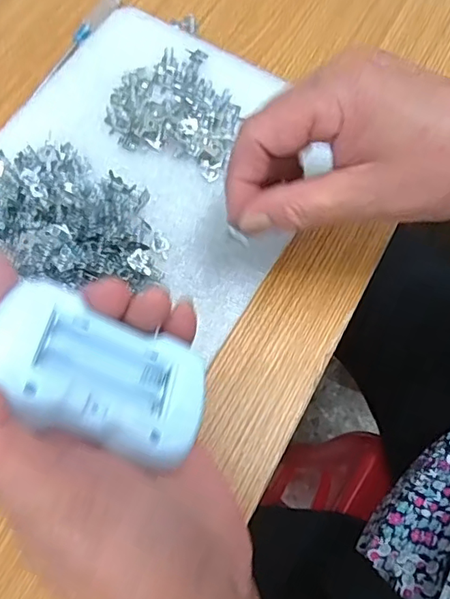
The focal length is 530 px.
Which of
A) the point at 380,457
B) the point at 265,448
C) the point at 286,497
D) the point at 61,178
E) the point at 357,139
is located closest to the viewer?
the point at 357,139

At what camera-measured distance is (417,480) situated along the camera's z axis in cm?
33.4

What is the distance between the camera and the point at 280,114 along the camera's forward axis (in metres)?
0.235

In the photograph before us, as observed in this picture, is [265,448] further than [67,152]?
No

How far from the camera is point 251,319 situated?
11.73 inches

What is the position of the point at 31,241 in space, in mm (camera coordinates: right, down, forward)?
(-101, -29, 277)

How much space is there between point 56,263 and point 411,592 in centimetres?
26.7

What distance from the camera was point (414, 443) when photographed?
54.4cm

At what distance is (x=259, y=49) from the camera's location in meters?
0.391

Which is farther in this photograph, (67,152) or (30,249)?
(67,152)

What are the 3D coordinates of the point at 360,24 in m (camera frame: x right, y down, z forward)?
(0.098, -0.197, 0.410)

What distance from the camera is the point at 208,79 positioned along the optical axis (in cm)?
35.7

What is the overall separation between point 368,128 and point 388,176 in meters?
0.022

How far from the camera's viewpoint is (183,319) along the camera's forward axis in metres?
0.221

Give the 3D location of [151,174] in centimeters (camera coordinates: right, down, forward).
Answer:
(-4.4, -7.3, 32.4)

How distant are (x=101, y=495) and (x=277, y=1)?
0.380m

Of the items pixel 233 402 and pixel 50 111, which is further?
pixel 50 111

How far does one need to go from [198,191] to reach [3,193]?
0.362 feet

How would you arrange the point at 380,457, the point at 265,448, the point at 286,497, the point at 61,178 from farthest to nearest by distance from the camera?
the point at 286,497 → the point at 380,457 → the point at 61,178 → the point at 265,448

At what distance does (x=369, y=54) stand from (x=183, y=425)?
16.8cm

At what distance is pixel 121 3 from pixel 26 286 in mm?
288

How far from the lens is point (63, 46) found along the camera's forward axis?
382mm

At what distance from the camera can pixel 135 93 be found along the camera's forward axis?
347mm
